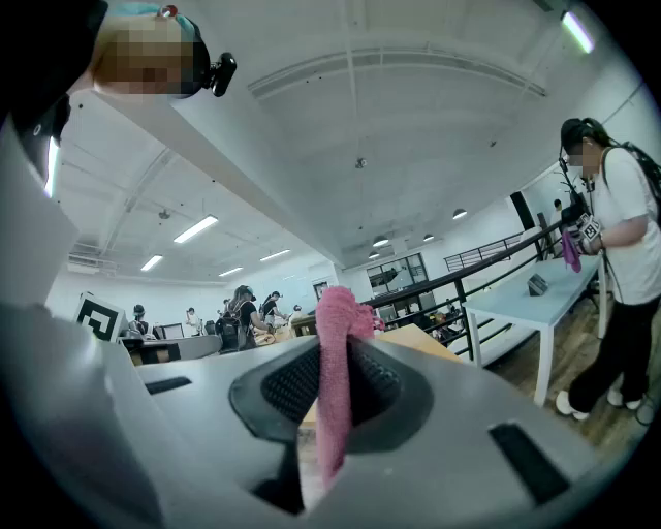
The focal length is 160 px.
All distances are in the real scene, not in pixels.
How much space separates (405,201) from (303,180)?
335.8cm

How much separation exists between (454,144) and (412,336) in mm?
4308

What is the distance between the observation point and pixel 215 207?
2.922 meters

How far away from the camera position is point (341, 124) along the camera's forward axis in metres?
2.067

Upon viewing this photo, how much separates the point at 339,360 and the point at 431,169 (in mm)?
4801

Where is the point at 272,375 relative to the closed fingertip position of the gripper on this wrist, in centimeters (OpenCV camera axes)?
(-2.0, -0.3, -5.1)

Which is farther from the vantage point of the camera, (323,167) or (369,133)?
(323,167)

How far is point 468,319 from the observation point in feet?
3.294

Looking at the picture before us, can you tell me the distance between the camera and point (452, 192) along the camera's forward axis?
4.395 m

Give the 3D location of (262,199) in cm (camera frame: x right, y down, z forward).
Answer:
(-69.4, -57.9, 137.6)

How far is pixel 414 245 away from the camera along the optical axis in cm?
618.6

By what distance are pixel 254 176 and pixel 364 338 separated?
4.904ft

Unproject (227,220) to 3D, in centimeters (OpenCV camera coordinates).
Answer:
(-274.9, -100.7, 348.8)

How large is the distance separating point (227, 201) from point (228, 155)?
2758mm

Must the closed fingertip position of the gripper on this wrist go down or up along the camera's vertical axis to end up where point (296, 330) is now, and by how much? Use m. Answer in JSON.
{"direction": "down", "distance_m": 0.601}

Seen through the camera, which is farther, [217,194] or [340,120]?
[217,194]

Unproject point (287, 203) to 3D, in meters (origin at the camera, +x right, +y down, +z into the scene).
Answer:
(-0.611, -0.738, 1.915)

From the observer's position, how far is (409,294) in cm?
122.1

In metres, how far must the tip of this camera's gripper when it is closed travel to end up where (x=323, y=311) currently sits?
0.019

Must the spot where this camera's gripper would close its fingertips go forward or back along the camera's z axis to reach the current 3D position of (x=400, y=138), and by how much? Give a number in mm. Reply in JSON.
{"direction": "forward", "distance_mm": 2372}

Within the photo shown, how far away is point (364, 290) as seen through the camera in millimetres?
6121

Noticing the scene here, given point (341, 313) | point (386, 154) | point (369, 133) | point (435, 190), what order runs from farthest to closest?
point (435, 190)
point (386, 154)
point (369, 133)
point (341, 313)

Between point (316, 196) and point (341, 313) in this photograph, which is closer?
point (341, 313)

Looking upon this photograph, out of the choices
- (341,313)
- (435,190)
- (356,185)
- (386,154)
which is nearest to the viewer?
(341,313)

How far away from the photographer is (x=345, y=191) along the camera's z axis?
3725 mm

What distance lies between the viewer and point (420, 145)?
264.7 cm

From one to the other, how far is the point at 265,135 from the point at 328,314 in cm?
264.0
